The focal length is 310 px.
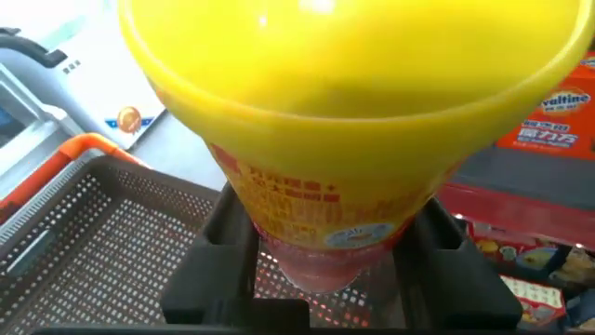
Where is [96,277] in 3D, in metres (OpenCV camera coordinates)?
(-0.314, 0.170, 0.482)

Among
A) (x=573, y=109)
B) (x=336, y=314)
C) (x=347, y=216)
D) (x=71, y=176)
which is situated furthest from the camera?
(x=71, y=176)

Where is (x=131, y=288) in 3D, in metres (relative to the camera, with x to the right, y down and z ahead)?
(-0.250, 0.180, 0.466)

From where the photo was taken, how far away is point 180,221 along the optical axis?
51.7 cm

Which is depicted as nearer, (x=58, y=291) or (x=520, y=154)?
(x=520, y=154)

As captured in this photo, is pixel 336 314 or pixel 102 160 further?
pixel 102 160

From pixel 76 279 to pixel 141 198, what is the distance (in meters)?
0.154

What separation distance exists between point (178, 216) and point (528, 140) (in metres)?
0.505

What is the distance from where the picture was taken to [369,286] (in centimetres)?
39.0

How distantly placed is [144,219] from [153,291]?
0.129 metres

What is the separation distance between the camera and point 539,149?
0.361m

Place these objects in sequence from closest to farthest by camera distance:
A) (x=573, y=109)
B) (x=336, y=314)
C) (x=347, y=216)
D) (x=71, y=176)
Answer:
1. (x=347, y=216)
2. (x=573, y=109)
3. (x=336, y=314)
4. (x=71, y=176)

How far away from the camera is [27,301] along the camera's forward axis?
1.522 ft

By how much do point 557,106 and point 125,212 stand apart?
62.2cm

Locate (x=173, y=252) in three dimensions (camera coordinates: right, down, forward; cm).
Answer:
(-19.6, 13.2, 49.0)

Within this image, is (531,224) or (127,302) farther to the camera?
(127,302)

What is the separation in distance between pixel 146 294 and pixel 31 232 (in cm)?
19.9

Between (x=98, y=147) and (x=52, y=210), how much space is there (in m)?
0.132

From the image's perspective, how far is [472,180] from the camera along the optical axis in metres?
0.350

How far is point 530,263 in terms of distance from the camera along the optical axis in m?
0.615

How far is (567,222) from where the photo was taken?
334 millimetres

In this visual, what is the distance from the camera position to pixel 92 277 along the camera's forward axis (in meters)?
0.483

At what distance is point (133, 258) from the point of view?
1.621 ft
